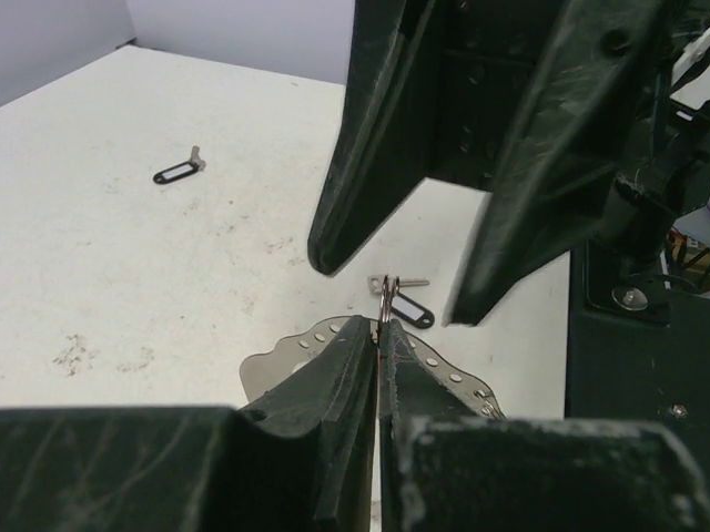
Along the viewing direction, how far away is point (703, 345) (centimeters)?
The camera is 37 cm from point (703, 345).
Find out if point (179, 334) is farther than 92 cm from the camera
nope
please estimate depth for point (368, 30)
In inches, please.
The camera is 6 in from point (368, 30).
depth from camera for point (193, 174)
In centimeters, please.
Maybe 53 cm.
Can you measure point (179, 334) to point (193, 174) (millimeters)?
Close to 220 mm.
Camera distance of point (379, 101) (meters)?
It's about 0.14 m away.
